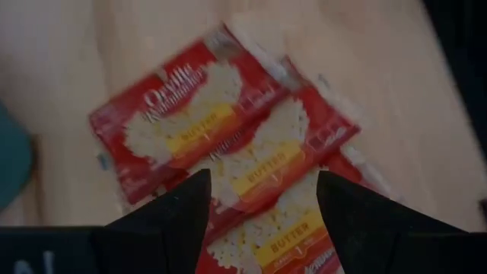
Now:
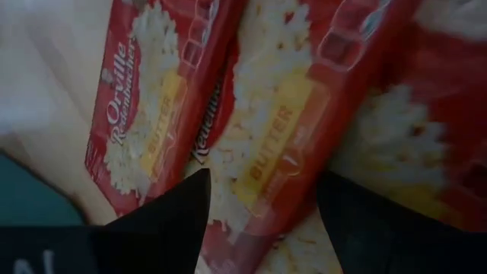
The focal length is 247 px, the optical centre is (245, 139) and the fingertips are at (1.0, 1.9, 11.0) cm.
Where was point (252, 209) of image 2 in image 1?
[241, 196]
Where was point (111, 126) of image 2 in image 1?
[146, 106]
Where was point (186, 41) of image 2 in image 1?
[245, 97]
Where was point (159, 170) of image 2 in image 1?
[187, 152]
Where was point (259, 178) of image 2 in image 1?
[253, 181]
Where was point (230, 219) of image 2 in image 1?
[224, 198]
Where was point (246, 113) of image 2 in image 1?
[258, 147]
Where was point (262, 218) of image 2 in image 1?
[247, 203]
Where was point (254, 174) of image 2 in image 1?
[250, 178]
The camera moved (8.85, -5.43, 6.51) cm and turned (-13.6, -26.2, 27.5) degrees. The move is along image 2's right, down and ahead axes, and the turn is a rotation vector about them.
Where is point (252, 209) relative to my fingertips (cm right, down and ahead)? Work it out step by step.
Same point in image 1: (241, 196)
Lens distortion: small
With the camera's turn undone = (241, 196) rotated by (13.6, 26.2, -27.5) degrees = (372, 107)
Parallax in x = 372 - 252 = 120 px
Pixels from centre = 372 - 245 = 127 px
Depth = (focal length × move right - pixels from centre × move ahead) / parallax = (247 × 8.85 - 127 × 6.51) / 120 = (2185.95 - 826.77) / 120 = 1359.18 / 120 = 11.3 cm
Right of the camera = (x - centre x) × depth / focal length = (252 - 245) × 11.3 / 247 = 0.3 cm
Down from the camera = (y - centre y) × depth / focal length = (209 - 139) × 11.3 / 247 = 3.2 cm
From the fingertips = (right, down, depth) - fingertips = (0.3, 3.2, 11.3) - (1.0, 1.9, 11.0) = (-0.7, 1.3, 0.3) cm
Would closing now pinch that exact spot? maybe
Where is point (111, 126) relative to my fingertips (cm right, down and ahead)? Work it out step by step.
Same point in image 1: (146, 106)
Lens distortion: small
With the camera's turn undone = (146, 106) rotated by (13.6, 26.2, -27.5) degrees = (241, 72)
Parallax in x = 241 - 111 = 130 px
Pixels from centre = 241 - 245 = -4 px
Depth = (focal length × move right - pixels from centre × move ahead) / parallax = (247 × 8.85 - (-4) × 6.51) / 130 = (2185.95 - (-26.04)) / 130 = 2211.99 / 130 = 17.0 cm
Right of the camera = (x - centre x) × depth / focal length = (111 - 245) × 17.0 / 247 = -9.2 cm
Down from the camera = (y - centre y) × depth / focal length = (126 - 139) × 17.0 / 247 = -0.9 cm
From the fingertips = (right, down, depth) - fingertips = (-9.2, -0.9, 17.0) - (1.0, 1.9, 11.0) = (-10.2, -2.8, 6.0) cm
Would closing now pinch that exact spot? no
